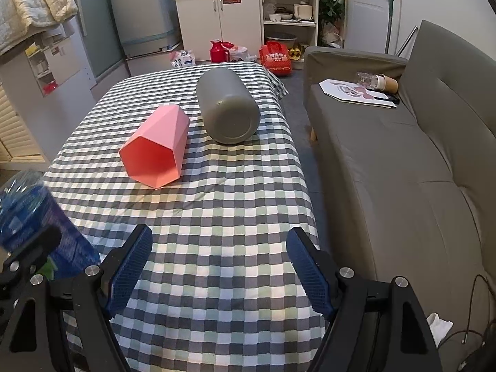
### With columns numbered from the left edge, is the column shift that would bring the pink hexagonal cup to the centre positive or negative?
positive

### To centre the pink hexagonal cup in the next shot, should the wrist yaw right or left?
left

